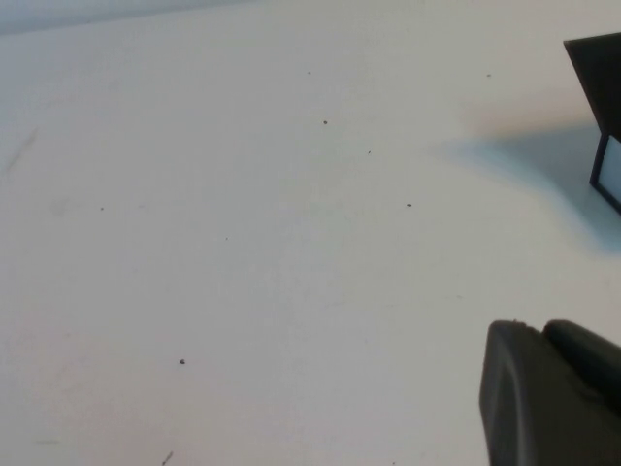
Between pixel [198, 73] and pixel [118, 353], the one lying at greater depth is pixel [198, 73].
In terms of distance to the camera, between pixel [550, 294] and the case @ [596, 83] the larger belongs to the case @ [596, 83].
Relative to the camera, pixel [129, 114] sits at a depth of 514 mm.
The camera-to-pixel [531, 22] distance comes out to 549 mm.
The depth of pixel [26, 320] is 332 mm.
